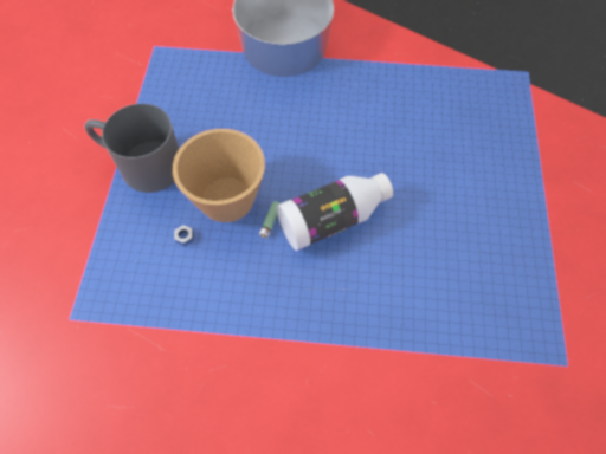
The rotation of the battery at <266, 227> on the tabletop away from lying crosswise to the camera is 71°.
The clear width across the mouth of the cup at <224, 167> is 8.9 cm.
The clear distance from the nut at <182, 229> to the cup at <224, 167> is 2.2 cm.
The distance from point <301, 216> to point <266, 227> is 5.8 cm.
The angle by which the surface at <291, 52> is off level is 84°.
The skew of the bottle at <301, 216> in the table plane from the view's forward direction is 64°.
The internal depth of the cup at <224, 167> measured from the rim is 6.6 cm.
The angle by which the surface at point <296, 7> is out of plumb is 7°.
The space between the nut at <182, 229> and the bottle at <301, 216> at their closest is 9.8 cm.
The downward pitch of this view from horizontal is 62°.
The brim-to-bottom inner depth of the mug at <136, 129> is 6.7 cm.
